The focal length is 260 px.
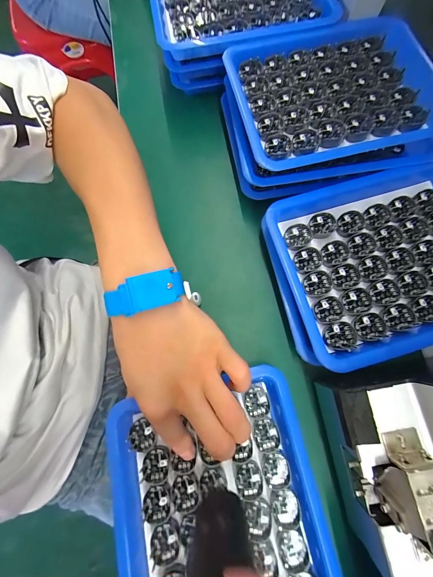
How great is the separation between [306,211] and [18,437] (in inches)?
16.29

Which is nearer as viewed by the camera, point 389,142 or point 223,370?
point 223,370

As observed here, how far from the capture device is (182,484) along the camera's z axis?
0.26 m

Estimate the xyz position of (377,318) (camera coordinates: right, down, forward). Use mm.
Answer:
(152, 27, 250)

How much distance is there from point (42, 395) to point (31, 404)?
0.042 ft

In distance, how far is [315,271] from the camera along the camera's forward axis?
26.3cm

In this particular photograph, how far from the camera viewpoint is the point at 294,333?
27.1 centimetres

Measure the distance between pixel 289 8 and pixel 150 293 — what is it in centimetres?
37.0

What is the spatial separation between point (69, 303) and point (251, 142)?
0.32 metres

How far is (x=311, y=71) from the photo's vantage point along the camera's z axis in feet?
0.90

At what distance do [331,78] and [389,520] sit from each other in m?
0.40

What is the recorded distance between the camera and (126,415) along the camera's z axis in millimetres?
266

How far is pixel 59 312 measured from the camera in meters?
0.37

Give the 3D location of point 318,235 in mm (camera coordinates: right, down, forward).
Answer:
(108, -57, 274)

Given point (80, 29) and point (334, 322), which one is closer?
point (334, 322)

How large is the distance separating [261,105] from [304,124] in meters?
0.05

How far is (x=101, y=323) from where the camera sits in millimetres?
405

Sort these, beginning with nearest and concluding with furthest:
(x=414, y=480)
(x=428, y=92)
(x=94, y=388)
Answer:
(x=414, y=480) < (x=428, y=92) < (x=94, y=388)

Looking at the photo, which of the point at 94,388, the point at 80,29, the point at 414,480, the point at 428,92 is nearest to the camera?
the point at 414,480

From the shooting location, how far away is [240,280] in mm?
313

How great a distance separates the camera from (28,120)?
21.1 cm

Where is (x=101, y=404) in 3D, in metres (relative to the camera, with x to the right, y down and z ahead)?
(-0.170, 0.169, 0.416)

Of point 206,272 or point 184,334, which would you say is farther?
point 206,272
